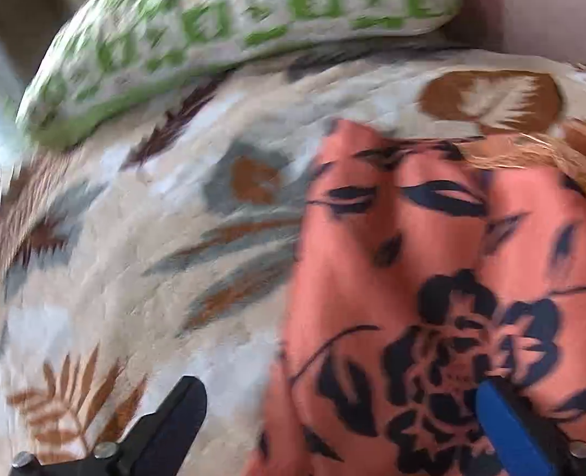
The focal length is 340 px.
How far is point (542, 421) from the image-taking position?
5.9 cm

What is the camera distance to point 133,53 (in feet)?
0.833

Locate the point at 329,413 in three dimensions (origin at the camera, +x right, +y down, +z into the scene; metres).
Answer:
(0.010, 0.055, 0.093)

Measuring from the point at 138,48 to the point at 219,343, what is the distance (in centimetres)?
27.8

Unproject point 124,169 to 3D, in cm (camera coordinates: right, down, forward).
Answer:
(-14.8, -6.3, 26.0)

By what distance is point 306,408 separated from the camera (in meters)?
0.097

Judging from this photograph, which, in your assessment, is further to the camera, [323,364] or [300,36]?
[300,36]

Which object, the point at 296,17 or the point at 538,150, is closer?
the point at 538,150

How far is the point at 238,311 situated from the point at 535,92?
0.899ft

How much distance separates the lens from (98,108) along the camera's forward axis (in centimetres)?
29.5

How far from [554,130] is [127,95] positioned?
37.1 centimetres

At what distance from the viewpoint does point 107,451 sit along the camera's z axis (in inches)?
2.40

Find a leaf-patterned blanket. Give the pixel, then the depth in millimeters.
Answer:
(132, 292), 169 millimeters

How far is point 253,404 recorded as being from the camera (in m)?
0.117

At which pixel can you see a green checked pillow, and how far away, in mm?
(241, 14), 237 mm

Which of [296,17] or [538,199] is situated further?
[296,17]

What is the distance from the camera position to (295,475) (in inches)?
3.26

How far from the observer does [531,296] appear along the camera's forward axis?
0.092 metres

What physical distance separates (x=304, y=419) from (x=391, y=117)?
18.5 cm

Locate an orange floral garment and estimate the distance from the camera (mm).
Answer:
[448,292], 110 mm
